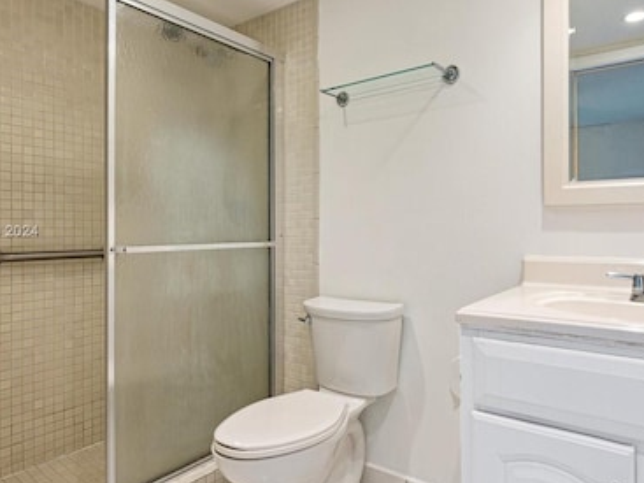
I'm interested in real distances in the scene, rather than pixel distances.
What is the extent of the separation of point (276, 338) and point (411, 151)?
42.8 inches

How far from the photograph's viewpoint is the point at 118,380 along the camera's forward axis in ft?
5.49

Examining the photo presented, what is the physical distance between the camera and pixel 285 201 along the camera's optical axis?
7.15 feet

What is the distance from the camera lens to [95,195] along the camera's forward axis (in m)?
2.27

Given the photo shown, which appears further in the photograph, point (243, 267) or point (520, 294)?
point (243, 267)

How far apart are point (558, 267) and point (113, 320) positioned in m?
1.49

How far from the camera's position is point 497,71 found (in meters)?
1.47

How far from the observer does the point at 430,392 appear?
167cm

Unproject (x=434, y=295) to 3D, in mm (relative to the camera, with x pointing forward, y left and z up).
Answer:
(1648, -429, -202)

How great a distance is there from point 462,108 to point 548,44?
335mm

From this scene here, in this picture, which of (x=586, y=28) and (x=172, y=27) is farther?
(x=172, y=27)

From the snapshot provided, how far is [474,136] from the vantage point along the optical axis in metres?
1.53

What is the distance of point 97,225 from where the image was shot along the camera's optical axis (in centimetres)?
228

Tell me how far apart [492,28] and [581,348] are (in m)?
1.14

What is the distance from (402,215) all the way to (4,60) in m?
1.78

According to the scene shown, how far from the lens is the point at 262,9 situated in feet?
7.29

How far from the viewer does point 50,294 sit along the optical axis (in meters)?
2.18

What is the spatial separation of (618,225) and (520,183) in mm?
322

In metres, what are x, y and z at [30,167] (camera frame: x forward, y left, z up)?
(2.13, 1.24, 0.32)

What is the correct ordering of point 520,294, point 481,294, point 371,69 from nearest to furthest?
point 520,294 → point 481,294 → point 371,69

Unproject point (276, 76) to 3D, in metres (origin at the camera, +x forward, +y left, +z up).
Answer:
(2.16, 0.20, 0.78)

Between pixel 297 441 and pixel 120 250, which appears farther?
pixel 120 250

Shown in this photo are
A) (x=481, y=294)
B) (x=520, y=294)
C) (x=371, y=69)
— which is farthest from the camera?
(x=371, y=69)
